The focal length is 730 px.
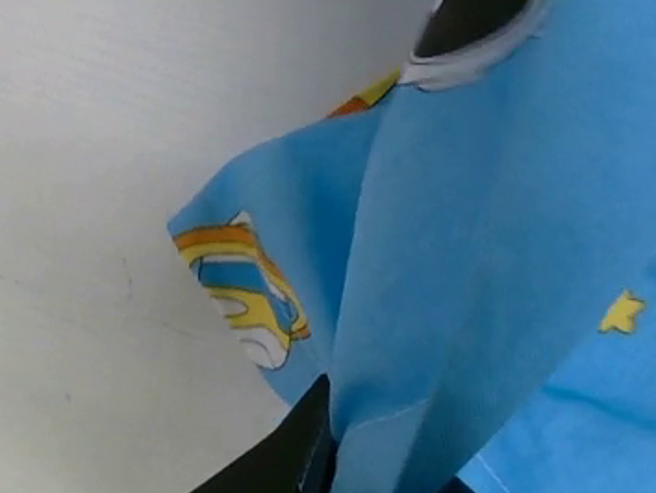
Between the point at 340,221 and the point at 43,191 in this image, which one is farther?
the point at 43,191

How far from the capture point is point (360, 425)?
4.18 inches

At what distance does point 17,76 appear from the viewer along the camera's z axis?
0.208 metres

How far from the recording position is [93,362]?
20.2 centimetres

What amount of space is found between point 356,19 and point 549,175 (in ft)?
0.337

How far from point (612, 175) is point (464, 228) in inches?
0.87

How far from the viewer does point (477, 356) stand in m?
0.105

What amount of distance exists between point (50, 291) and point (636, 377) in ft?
0.513

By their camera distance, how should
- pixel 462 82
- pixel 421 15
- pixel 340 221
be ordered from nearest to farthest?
pixel 462 82 < pixel 340 221 < pixel 421 15

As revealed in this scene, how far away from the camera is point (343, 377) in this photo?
112 millimetres

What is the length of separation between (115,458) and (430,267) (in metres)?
0.131

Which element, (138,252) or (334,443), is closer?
(334,443)

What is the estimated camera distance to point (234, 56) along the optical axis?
0.196 m

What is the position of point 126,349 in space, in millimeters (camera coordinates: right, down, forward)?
(-55, 28, 200)

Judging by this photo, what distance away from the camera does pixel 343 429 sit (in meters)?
0.110

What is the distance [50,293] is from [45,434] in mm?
40

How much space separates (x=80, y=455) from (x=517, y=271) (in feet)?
0.485

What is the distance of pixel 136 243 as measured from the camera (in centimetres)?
20.0

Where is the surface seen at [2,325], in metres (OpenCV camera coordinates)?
(-0.091, 0.022, 0.207)

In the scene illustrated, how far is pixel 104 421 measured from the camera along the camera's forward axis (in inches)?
7.91

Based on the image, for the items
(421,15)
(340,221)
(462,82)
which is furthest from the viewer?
(421,15)

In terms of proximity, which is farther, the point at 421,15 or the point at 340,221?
the point at 421,15

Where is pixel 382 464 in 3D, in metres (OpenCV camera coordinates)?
(0.007, 0.028, 0.092)
